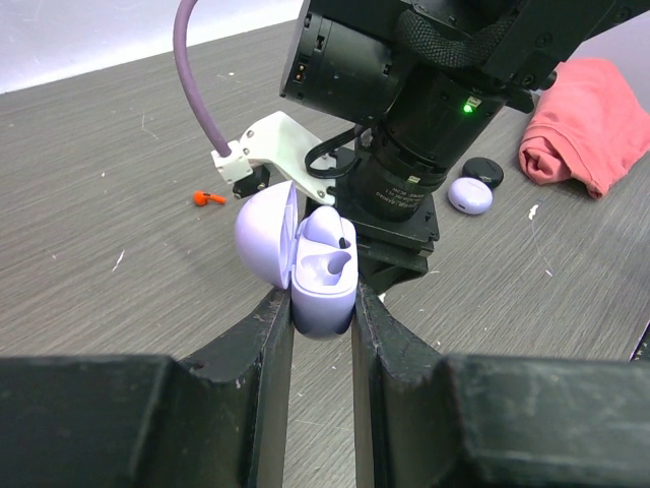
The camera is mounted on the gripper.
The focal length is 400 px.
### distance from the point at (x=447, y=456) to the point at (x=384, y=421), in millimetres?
22 millimeters

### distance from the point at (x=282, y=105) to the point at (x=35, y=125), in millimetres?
301 millimeters

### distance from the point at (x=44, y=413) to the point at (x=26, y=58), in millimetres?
665 millimeters

